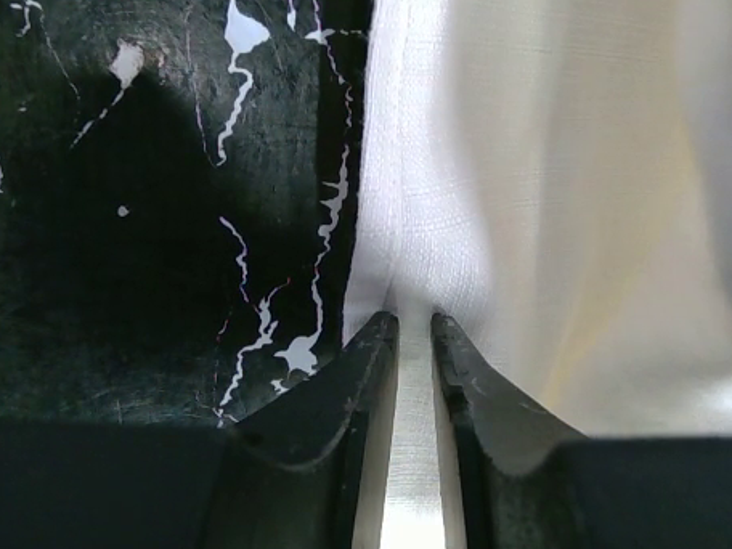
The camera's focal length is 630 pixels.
What's the z-distance of the spot at pixel (18, 323) from the camera?
A) 26 mm
B) 55 mm
C) 115 mm

C

How much extra distance from the camera does the spot at pixel (506, 331) have compared with the spot at pixel (458, 55)?
A) 260 mm
B) 69 mm
C) 134 mm
D) 36 mm

D

For this image, is the spot at pixel (58, 12) less than 200 mm away from the camera?
A) No
B) Yes

B

